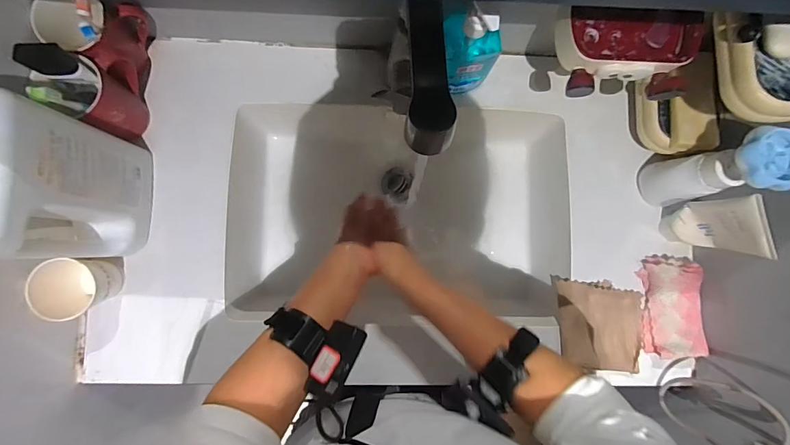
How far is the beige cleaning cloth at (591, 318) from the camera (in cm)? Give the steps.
Opposite edges: (591, 282), (591, 371)
Actual span ≈ 13.3 cm
Span in the image = 371 − 282 = 89 px
Focal length ≈ 390 px
Depth = focal length × actual span ÷ span in the image = 390 × 13.3 ÷ 89 = 58.3 cm
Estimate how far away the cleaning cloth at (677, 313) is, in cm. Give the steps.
Opposite edges: (666, 255), (674, 358)
Actual span ≈ 15.4 cm
Span in the image = √((674 − 666)² + (358 − 255)²) = 103 px
Depth = focal length × actual span ÷ span in the image = 390 × 15.4 ÷ 103 = 58.3 cm
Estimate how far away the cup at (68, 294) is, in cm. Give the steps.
Opposite edges: (23, 289), (122, 288)
Actual span ≈ 13.0 cm
Span in the image = √((122 − 23)² + (289 − 288)²) = 99 px
Depth = focal length × actual span ÷ span in the image = 390 × 13.0 ÷ 99 = 51.2 cm
